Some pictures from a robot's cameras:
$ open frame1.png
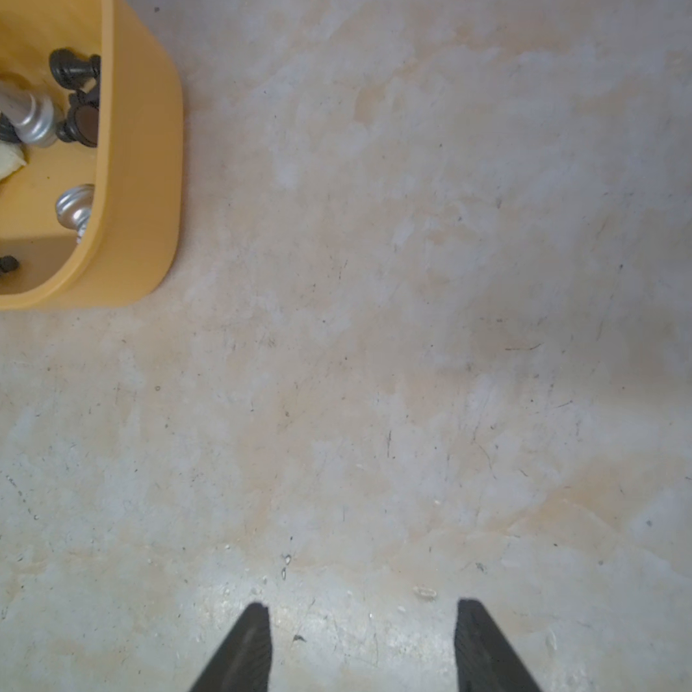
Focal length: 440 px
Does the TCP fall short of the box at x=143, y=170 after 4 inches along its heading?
yes
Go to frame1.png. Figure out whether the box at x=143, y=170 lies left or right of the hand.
left
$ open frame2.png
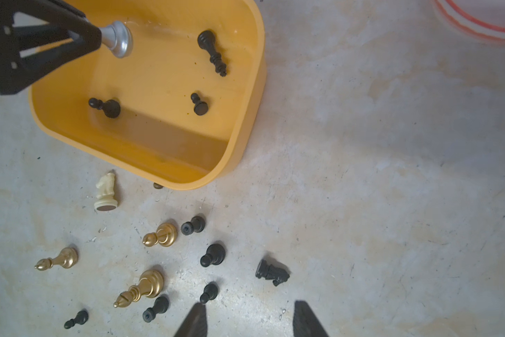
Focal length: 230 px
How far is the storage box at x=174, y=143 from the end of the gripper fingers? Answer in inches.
about 8.3 inches
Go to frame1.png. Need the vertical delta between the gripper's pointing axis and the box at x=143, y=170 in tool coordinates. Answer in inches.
2.7 inches up
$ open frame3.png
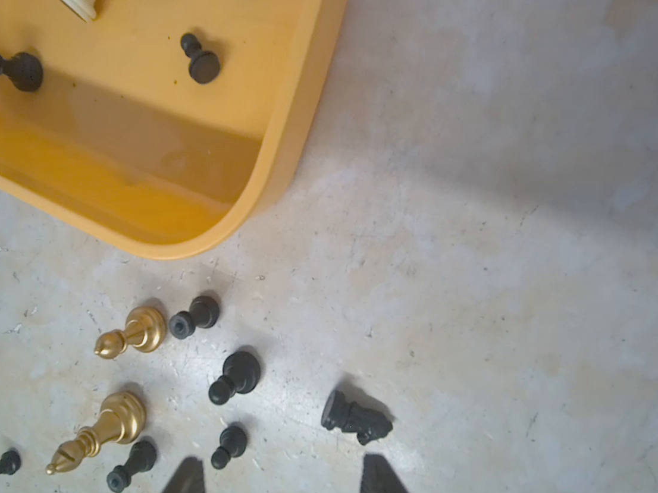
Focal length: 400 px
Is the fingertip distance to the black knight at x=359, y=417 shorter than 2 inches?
no
